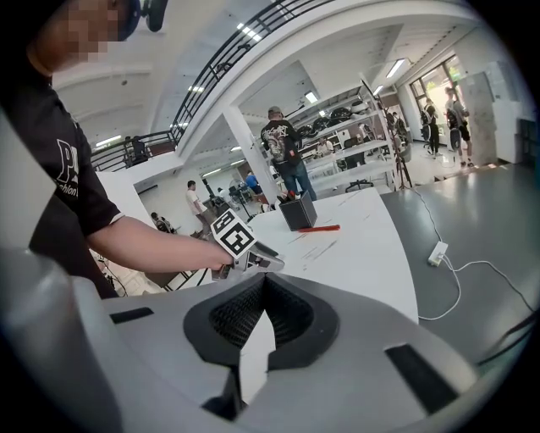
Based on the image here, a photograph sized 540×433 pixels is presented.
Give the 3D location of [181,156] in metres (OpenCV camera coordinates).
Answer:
(-2.691, -1.811, 3.196)

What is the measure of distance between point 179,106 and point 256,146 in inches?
122.17

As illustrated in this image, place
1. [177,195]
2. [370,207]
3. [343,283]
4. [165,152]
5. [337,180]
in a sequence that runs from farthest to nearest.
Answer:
[177,195] > [165,152] > [337,180] > [370,207] > [343,283]

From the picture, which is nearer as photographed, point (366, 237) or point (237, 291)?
point (237, 291)

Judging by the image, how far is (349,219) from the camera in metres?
0.377

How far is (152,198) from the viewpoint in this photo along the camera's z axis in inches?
126.17

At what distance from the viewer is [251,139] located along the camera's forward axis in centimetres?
212.9

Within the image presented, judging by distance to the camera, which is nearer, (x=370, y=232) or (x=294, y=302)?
(x=294, y=302)

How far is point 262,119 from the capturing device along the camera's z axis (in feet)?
11.145

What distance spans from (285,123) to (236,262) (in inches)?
71.99

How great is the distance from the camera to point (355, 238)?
0.295 m

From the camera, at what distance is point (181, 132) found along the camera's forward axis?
3007mm

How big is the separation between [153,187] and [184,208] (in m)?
1.247

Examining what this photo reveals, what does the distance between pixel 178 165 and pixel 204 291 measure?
447.1 centimetres

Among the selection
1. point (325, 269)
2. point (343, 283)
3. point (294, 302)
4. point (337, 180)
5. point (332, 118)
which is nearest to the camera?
point (294, 302)

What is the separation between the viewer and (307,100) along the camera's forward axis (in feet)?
8.536

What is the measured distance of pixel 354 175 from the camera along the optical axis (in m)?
1.926

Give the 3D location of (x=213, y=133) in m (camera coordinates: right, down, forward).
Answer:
(-1.403, -2.059, 2.680)

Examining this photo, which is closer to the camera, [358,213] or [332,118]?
[358,213]

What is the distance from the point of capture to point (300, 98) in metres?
2.627

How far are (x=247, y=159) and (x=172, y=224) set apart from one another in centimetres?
341.0

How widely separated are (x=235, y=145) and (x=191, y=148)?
1889mm

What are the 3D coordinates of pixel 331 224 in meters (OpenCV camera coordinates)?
(0.204, 0.029, 0.401)
